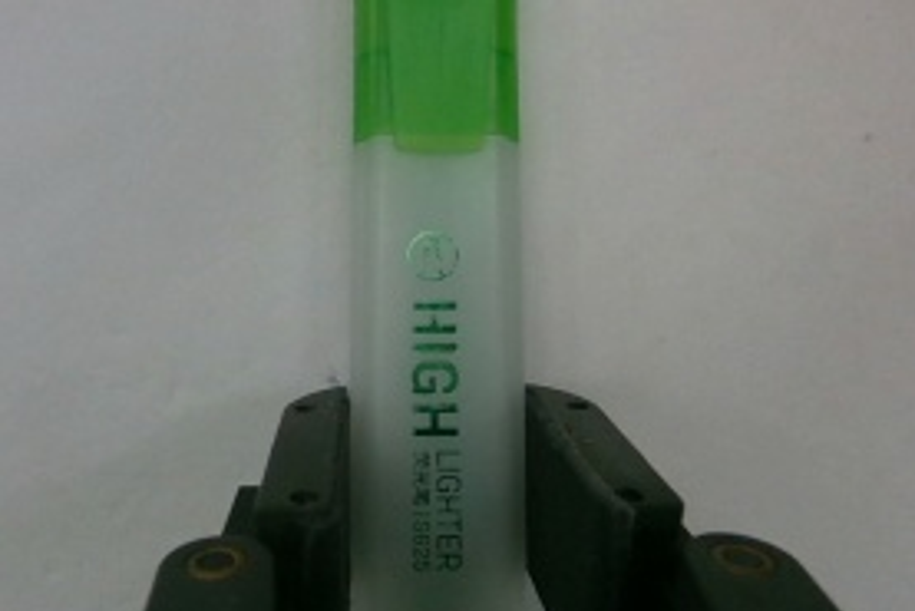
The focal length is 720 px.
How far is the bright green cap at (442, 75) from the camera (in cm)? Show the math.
True size ≈ 1.9 cm
Opposite edges: (358, 75), (513, 75)
Size in pixels = 513 − 358 = 155 px
Distance from the camera = focal length × true size ÷ size in pixels = 720 × 1.9 ÷ 155 = 8.8 cm
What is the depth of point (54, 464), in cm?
11.3
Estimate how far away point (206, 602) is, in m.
0.062
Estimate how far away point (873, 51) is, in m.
0.115
